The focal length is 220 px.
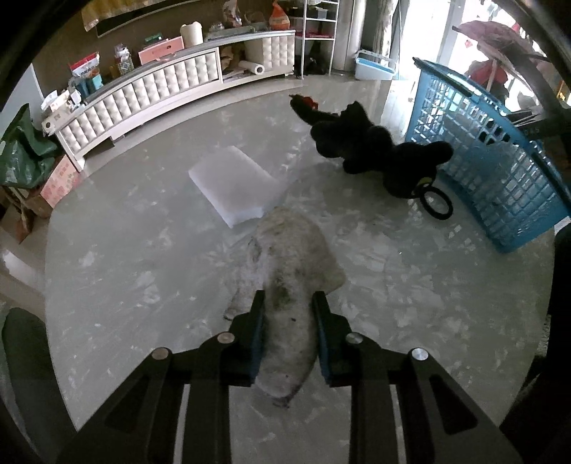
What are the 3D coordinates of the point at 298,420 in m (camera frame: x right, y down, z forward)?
(0.007, 0.122, 0.108)

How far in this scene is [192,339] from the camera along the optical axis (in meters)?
0.134

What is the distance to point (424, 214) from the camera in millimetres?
193

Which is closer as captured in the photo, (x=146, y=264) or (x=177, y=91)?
(x=146, y=264)

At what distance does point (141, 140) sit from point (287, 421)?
133.3 centimetres

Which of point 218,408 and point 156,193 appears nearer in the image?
point 218,408

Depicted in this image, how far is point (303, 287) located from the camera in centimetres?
11.2

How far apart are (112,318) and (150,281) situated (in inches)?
2.10

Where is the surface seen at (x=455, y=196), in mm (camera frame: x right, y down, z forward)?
(208, -52, 208)

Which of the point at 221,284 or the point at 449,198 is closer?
the point at 221,284

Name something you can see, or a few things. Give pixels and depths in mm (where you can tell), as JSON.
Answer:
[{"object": "black plush toy", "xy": [371, 150], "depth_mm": 163}, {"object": "long white tufted cabinet", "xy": [153, 93], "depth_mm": 869}, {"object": "white shelf rack", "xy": [318, 36]}, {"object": "black ring", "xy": [435, 203]}, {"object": "blue basket", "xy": [500, 150]}, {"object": "grey fluffy cloth", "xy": [290, 257], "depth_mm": 119}]

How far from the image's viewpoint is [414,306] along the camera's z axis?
0.148 metres

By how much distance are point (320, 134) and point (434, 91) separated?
149mm

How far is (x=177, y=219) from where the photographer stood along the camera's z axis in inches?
7.22

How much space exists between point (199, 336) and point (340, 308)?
10.4 centimetres

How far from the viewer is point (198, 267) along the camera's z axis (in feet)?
0.530

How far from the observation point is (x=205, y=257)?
16.6 cm

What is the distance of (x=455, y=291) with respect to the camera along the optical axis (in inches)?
6.01
